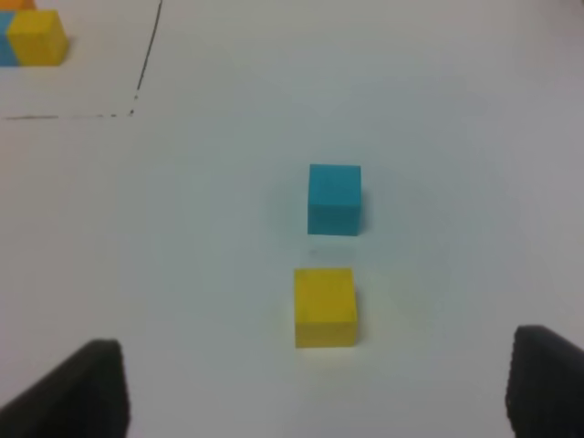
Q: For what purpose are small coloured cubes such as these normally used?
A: Small coloured cubes are normally used for stacking, sorting or building activities.
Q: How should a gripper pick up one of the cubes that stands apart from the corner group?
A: The gripper should close evenly on two opposite sides of the cube and lift it straight up.
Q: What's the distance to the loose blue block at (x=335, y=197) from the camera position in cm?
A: About 41.0 cm.
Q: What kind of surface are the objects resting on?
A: The objects are resting on a smooth, pale surface with thin dark lines marked on part of it.
